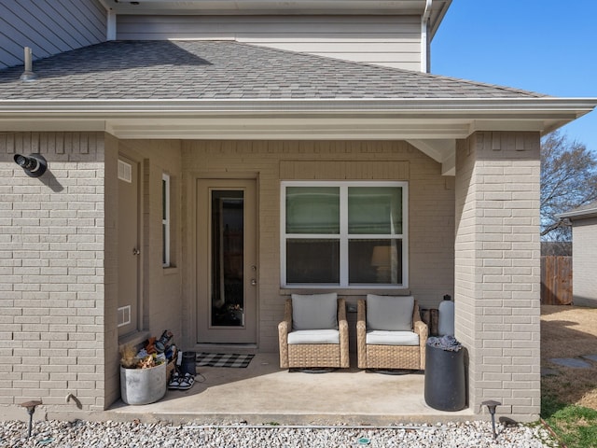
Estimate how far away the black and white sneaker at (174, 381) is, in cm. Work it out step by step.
Edge pixels: (175, 371), (172, 390)
Physical span across the line of sight ~ 21.2 cm
Apparent span = sqrt((175 - 172)**2 + (390 - 371)**2) = 19 px
Focal length ~ 480 px
Distance from the camera = focal length * physical span / apparent span = 480 * 21.2 / 19 = 535.6 cm
